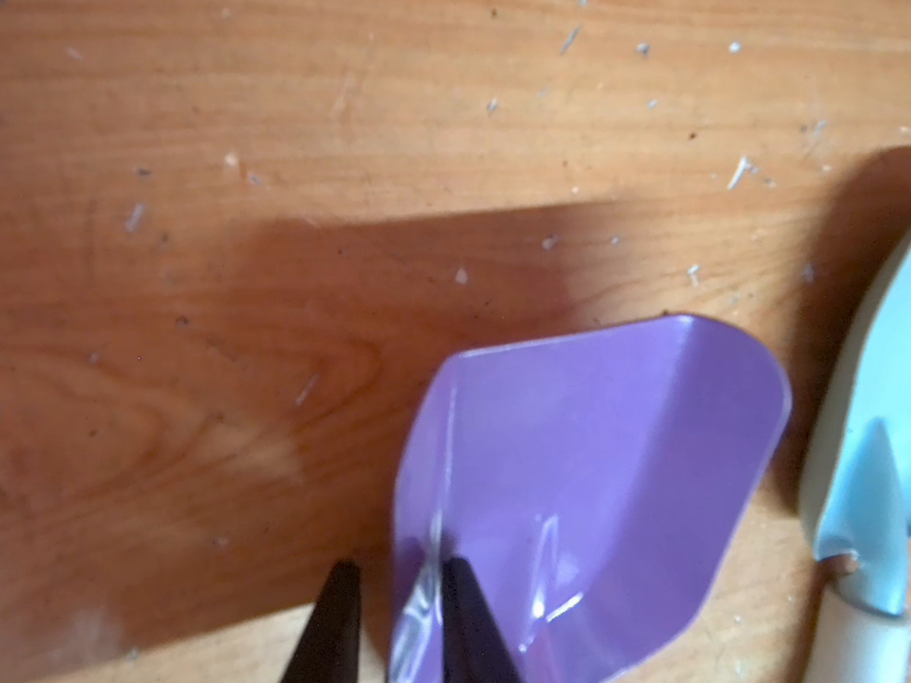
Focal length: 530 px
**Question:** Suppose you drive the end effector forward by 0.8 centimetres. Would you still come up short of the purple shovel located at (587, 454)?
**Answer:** Yes.

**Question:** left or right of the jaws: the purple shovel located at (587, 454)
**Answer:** right

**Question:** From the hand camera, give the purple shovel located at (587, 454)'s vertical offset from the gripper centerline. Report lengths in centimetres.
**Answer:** up 1.0

